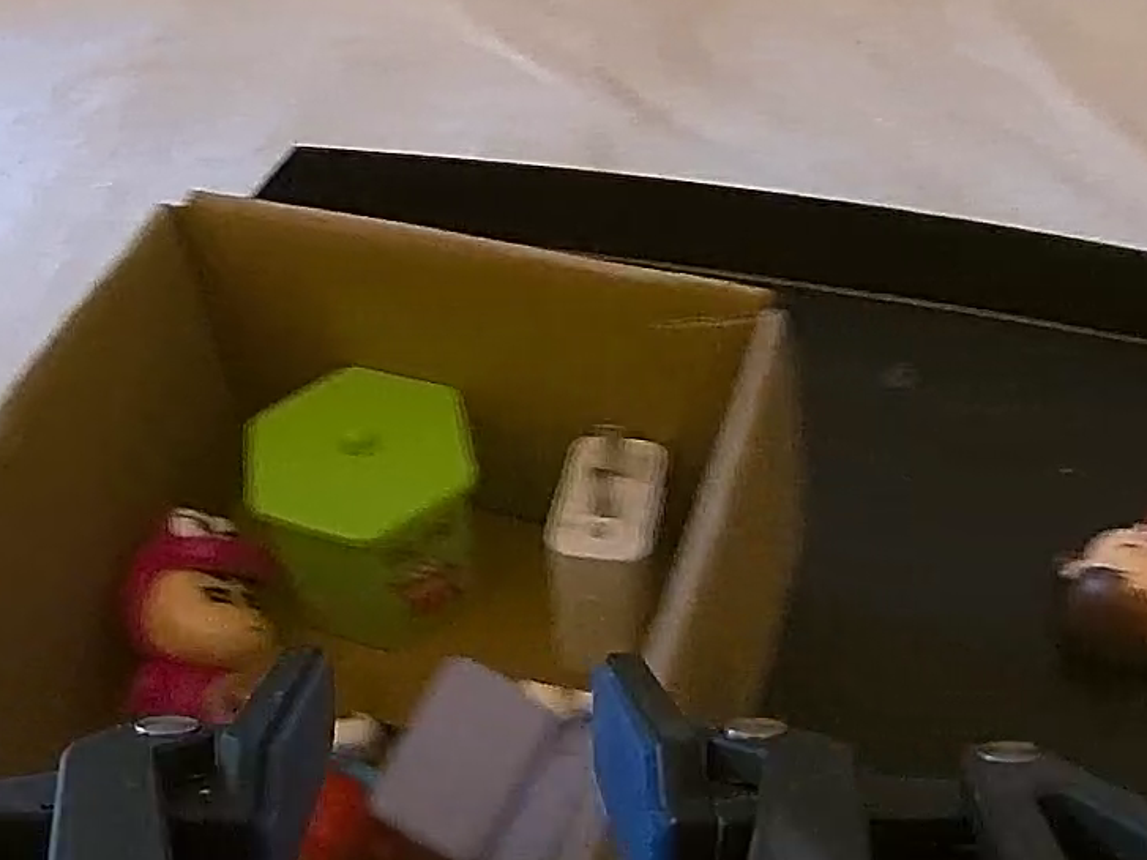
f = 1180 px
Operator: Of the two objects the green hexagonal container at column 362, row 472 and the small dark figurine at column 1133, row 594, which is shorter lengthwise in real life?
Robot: small dark figurine
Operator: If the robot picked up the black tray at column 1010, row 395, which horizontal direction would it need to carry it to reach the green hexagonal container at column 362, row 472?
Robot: left
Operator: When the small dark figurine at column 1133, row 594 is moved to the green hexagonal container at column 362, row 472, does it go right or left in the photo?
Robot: left
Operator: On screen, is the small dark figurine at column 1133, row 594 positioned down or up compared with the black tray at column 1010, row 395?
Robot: down
